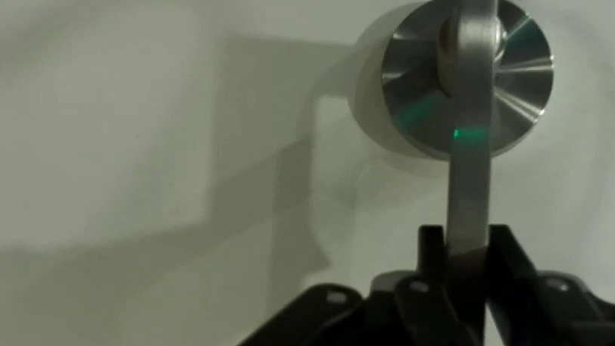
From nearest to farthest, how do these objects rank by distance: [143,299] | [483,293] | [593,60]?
[483,293] → [593,60] → [143,299]

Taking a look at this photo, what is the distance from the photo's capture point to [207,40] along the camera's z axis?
262mm

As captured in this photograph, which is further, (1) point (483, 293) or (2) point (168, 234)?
(2) point (168, 234)

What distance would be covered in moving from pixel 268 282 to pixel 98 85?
124 mm

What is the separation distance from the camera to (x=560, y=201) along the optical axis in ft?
0.700

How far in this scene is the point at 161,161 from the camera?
257 millimetres

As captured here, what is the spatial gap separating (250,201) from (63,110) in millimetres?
102

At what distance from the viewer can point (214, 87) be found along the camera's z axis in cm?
25.8

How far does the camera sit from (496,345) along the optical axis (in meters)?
0.212

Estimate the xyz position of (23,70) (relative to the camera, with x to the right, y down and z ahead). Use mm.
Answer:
(-134, -49, 282)

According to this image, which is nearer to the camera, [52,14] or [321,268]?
[321,268]

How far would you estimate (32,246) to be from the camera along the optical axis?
0.867 feet

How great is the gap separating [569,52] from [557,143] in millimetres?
39

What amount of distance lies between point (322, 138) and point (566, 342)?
6.26 inches

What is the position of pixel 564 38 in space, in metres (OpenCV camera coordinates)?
(0.107, -0.056, 0.224)

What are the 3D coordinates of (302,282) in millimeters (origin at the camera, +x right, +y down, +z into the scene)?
(-2, 46, 232)

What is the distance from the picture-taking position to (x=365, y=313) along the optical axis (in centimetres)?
11.7

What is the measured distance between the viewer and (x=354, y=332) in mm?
112

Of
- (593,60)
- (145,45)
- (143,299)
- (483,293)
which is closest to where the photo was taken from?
(483,293)

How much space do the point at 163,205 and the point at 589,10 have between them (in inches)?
7.88

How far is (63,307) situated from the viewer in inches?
10.03

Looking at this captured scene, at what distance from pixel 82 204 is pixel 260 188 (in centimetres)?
8.4

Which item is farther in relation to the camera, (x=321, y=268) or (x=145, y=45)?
(x=145, y=45)
